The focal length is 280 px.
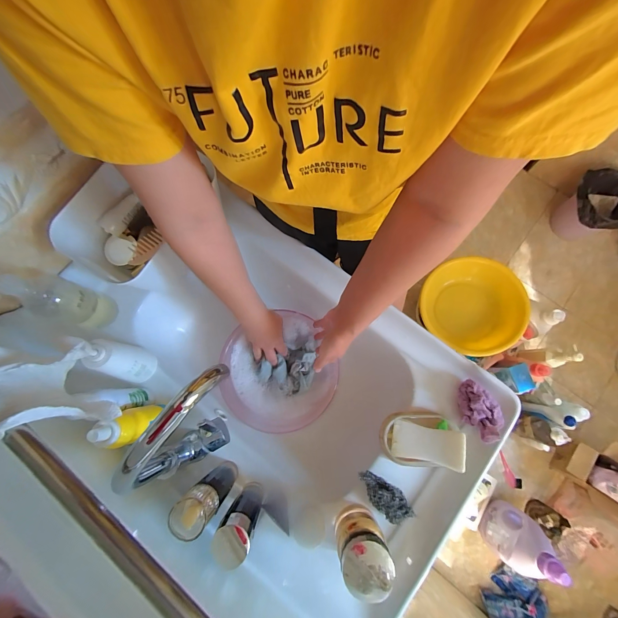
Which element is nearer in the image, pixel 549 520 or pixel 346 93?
pixel 346 93

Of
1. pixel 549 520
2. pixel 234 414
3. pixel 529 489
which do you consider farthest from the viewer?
pixel 529 489

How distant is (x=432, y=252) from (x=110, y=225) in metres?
0.532

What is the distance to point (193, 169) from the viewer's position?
290mm

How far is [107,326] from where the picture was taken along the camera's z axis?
1.762 feet

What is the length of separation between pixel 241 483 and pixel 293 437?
131 mm

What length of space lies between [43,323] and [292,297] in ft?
1.410

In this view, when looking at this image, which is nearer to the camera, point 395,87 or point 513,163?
point 395,87

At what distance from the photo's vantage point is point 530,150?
19.1cm

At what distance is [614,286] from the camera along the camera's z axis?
1263mm

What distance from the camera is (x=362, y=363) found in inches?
25.52

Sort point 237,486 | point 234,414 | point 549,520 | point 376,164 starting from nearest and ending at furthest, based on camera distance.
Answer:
point 376,164
point 237,486
point 234,414
point 549,520

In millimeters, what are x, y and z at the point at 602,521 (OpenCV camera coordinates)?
(979, 708, 948)

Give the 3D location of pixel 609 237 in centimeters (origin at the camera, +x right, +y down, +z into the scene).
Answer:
(135.0, -32.2, 127.5)

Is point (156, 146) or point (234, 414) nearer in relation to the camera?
point (156, 146)

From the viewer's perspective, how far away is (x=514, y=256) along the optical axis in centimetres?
129.4

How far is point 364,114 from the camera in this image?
0.661 feet

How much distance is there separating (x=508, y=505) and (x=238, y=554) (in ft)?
3.794

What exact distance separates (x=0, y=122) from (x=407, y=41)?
1.636 feet

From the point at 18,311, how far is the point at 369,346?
0.698 m

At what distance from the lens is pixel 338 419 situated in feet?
1.969

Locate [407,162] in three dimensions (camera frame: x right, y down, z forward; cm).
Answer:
(7.9, -11.8, 22.8)

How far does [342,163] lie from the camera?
25.3cm
